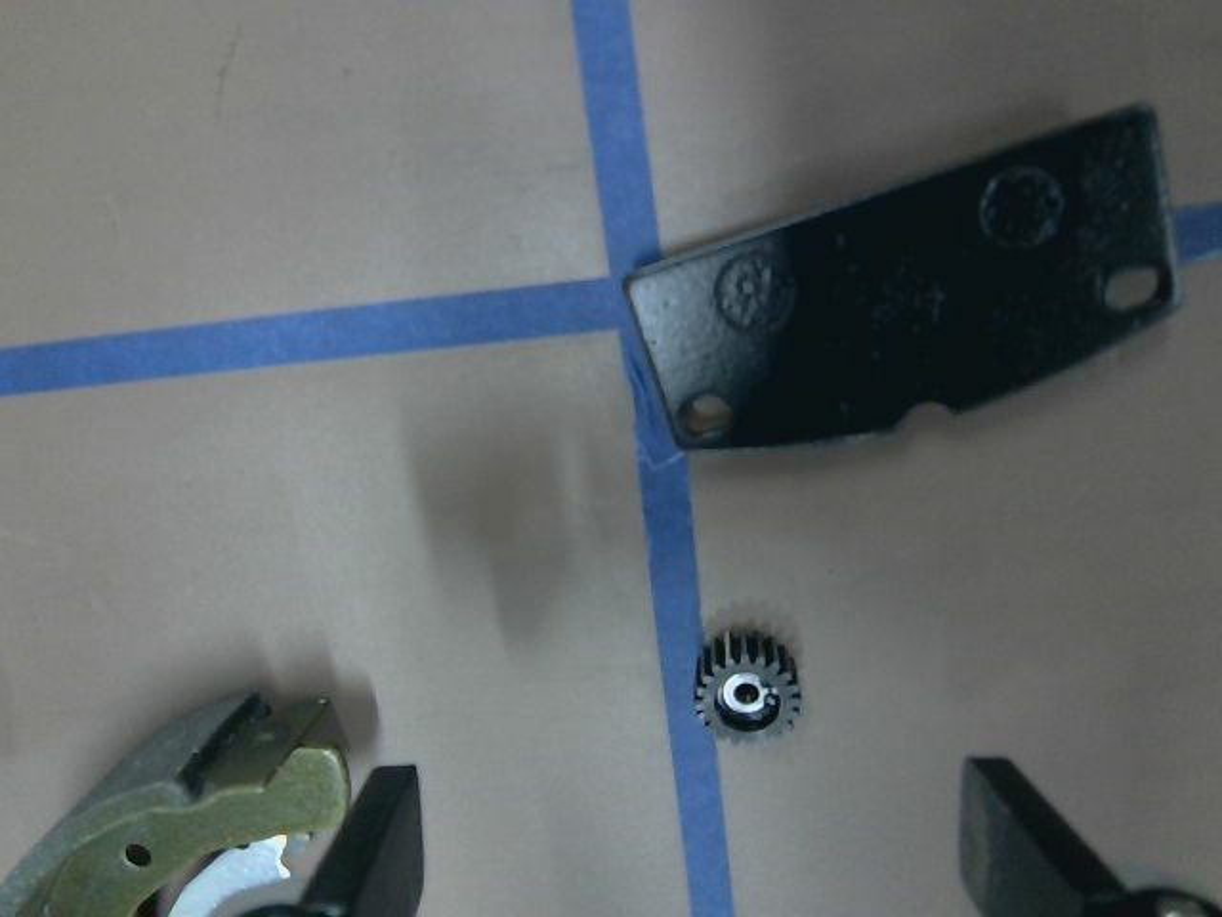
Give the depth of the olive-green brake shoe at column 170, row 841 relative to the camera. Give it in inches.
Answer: 7.0
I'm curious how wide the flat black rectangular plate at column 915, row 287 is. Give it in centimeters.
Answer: 4.0
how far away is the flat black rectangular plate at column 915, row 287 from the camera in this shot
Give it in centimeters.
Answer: 14.8
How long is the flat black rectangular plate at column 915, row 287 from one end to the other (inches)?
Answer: 3.5
